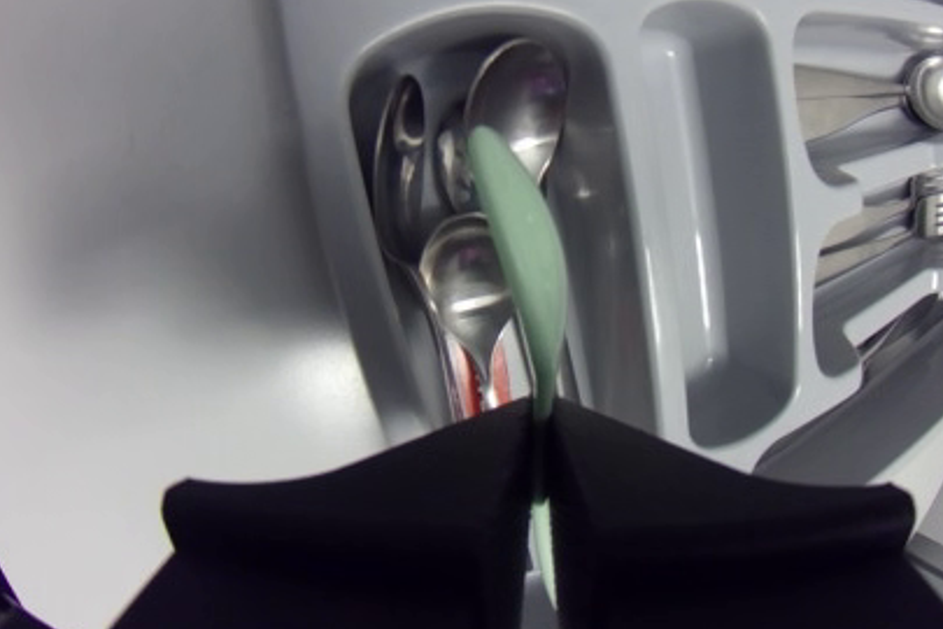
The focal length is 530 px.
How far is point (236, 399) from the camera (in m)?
0.12
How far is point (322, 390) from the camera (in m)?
0.14
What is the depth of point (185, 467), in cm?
12.0
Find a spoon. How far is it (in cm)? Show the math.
Location: (518, 89)
Edge pixels: (464, 105), (551, 160)
Apparent size = √((551 − 464)² + (160 − 105)²) = 103 px
Actual size ≈ 2.4 cm
Distance from the camera = focal length × actual size / apparent size = 530 × 2.4 / 103 = 12.3 cm
